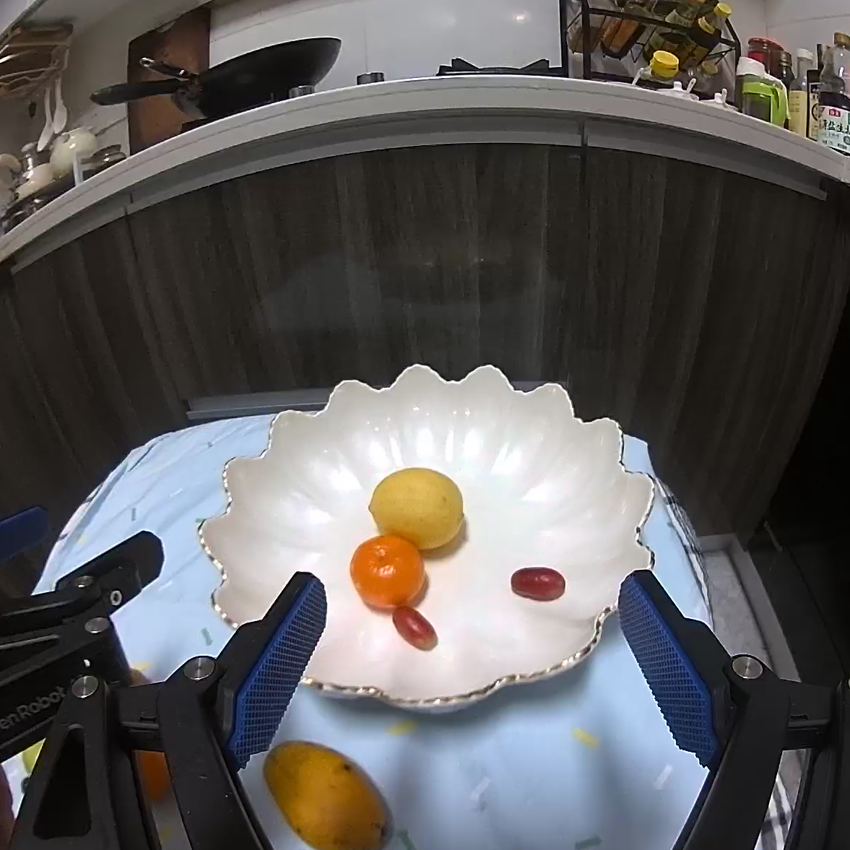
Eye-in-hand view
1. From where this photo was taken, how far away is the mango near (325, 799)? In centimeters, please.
The camera is 15 centimeters from the mango near (325, 799).
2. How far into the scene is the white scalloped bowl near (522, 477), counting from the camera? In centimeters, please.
That's 35 centimeters.
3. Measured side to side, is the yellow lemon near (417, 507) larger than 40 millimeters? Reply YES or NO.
YES
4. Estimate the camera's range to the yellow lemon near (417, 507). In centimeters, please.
The camera is 27 centimeters from the yellow lemon near (417, 507).
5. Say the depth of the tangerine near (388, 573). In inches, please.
Looks like 10 inches.
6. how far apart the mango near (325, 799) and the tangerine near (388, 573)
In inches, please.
5 inches
